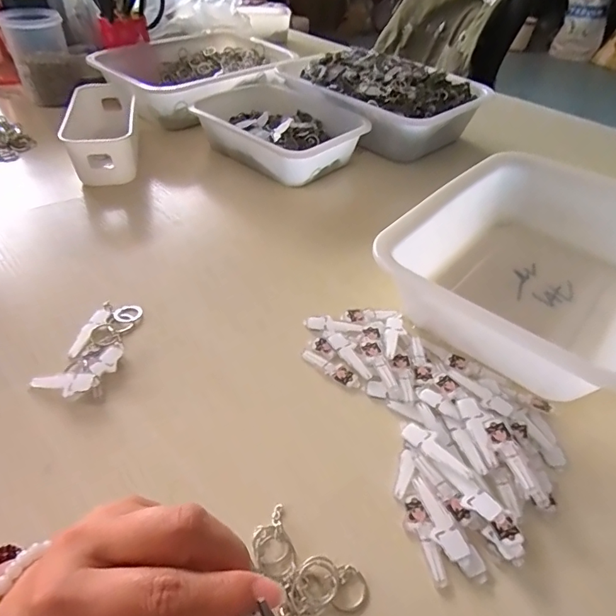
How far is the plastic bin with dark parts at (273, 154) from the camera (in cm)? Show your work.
Edges: (205, 97), (343, 166)
Actual span ≈ 25.0 cm
Apparent span = √((343 − 205)² + (166 − 97)²) = 154 px
Focal length ≈ 450 px
Distance from the camera = focal length × actual span ÷ apparent span = 450 × 25.0 ÷ 154 = 73.1 cm
